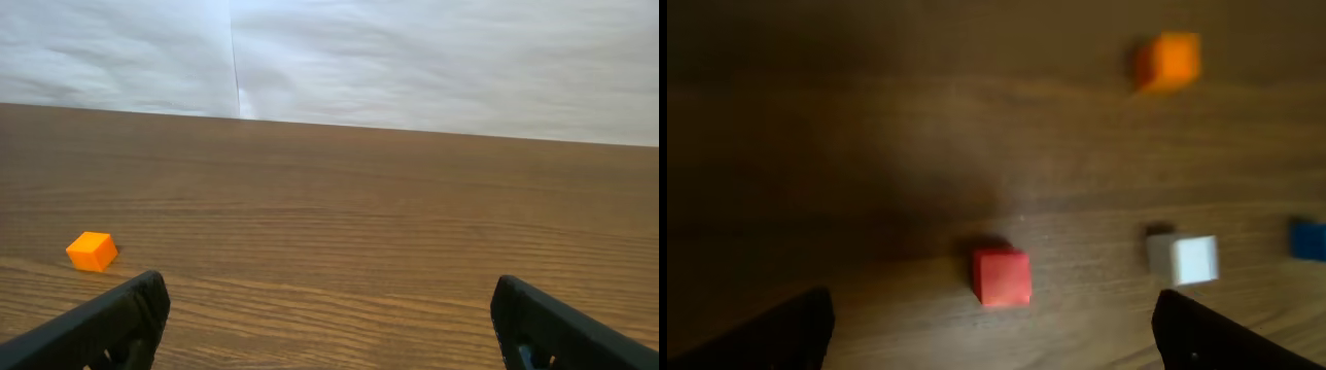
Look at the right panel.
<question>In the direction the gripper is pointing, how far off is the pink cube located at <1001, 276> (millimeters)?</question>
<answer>66 mm forward.</answer>
